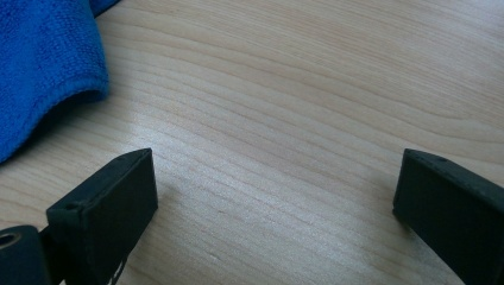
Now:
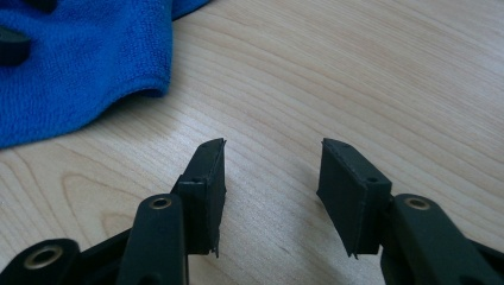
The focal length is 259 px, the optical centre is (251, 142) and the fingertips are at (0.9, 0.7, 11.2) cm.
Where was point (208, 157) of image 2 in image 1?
[113, 173]
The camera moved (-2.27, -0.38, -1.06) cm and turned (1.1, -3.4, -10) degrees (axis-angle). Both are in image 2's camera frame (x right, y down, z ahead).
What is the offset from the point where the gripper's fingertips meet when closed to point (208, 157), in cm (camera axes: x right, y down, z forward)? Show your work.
Same point in image 1: (113, 173)
Lens distortion: small
With the camera's turn undone = (113, 173) rotated by (-1.1, 3.4, 10) degrees = (128, 155)
Shift in x = 128 - 208 = -80 px
Pixels from centre = 128 - 251 = -123 px
Depth = (focal length · move right - pixels from centre · move ahead) / shift = (259 · (-2.27) - (-123) · (-1.06)) / (-80) = (-587.93 - 130.38) / (-80) = -718.31 / (-80) = 9.0 cm
Right of the camera = (x - centre x) · depth / focal length = (208 - 251) · 9.0 / 259 = -1.5 cm
Down from the camera = (y - centre y) · depth / focal length = (157 - 142) · 9.0 / 259 = 0.5 cm
Offset = (right, down, depth) - fingertips = (-1.5, 0.5, 9.0) - (0.9, 0.7, 11.2) = (-2.4, -0.2, -2.2) cm
Between the fingers? maybe
